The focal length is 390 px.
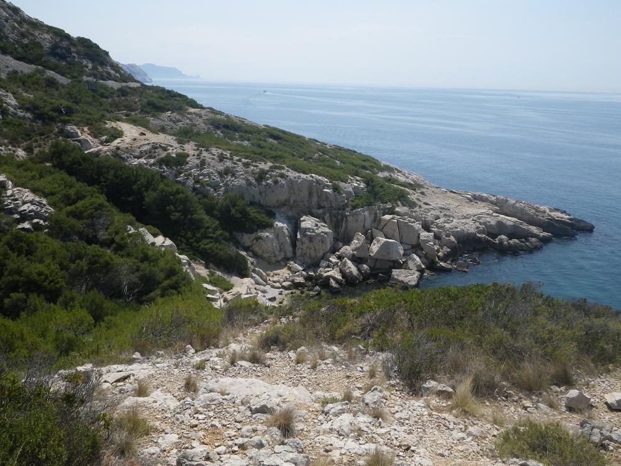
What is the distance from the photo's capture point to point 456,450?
209 inches

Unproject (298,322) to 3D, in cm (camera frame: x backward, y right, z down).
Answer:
(-1050, -32, 241)

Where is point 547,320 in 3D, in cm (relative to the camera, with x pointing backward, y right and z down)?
(-948, 573, 211)

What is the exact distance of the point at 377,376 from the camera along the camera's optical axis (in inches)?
291

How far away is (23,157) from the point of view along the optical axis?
23359 millimetres

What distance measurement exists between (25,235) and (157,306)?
5.29 m

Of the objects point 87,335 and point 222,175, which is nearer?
point 87,335

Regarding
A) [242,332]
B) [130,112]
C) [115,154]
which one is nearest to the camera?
[242,332]

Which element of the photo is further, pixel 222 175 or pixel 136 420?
pixel 222 175

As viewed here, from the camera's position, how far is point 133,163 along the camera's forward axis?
2920 cm

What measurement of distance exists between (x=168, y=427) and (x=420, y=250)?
92.4 ft

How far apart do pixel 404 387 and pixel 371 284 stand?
20.7 metres

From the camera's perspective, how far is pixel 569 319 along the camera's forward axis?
9742mm

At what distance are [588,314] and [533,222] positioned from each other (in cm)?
2959

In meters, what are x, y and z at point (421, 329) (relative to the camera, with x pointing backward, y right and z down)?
(-9.55, 2.70, 2.36)

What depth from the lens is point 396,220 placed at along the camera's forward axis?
3241 centimetres

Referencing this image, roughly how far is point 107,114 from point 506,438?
40.9 m

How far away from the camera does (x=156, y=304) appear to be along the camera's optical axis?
14273 mm

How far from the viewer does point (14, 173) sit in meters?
19.8

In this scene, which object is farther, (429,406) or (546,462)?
(429,406)

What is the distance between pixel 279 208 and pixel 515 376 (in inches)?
1025

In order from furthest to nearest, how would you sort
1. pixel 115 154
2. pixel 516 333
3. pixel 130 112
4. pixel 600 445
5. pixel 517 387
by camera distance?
pixel 130 112 → pixel 115 154 → pixel 516 333 → pixel 517 387 → pixel 600 445

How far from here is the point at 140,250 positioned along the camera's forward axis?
18062mm
